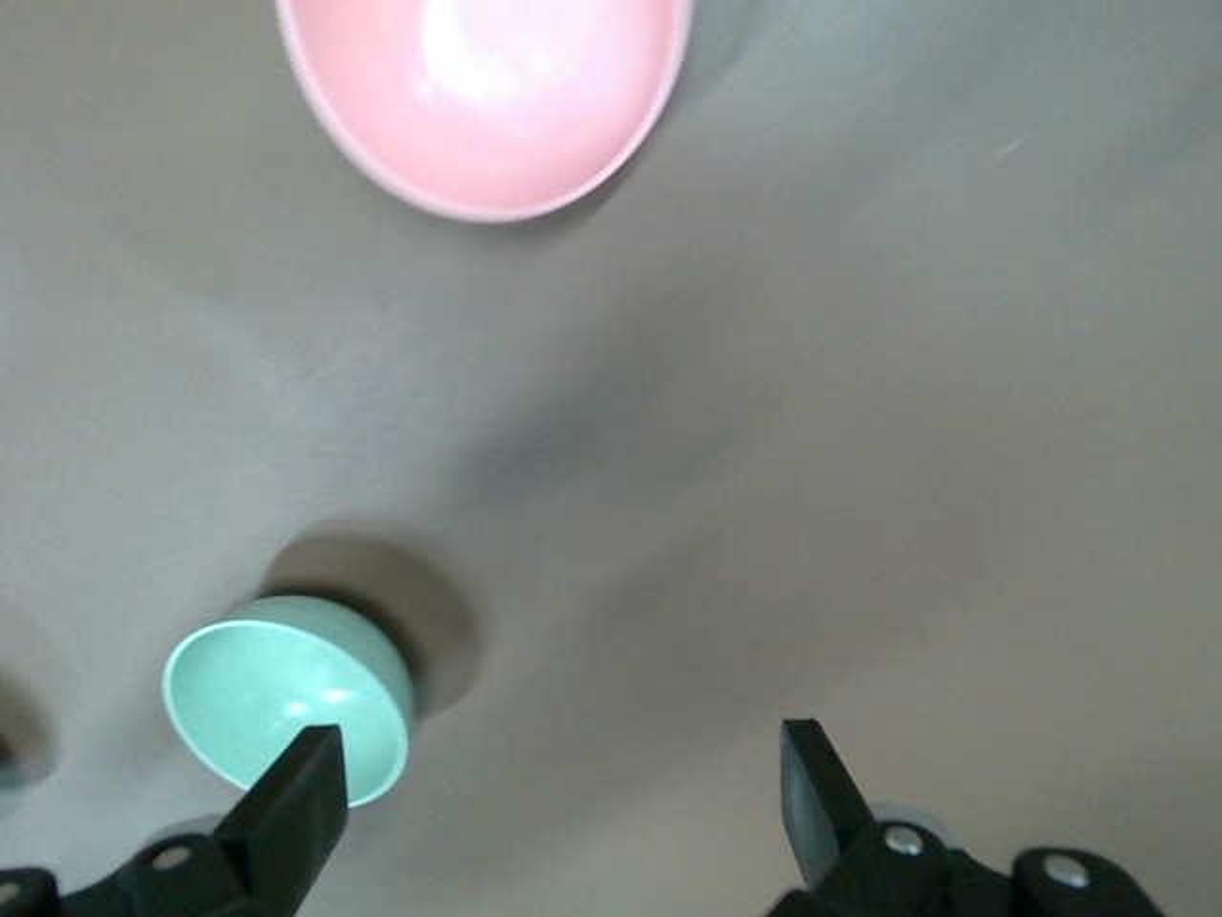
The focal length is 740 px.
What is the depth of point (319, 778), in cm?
13.5
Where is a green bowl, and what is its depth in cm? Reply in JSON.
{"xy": [291, 663], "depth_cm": 42.2}
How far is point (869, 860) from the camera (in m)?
0.100
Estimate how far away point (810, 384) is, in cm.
33.4
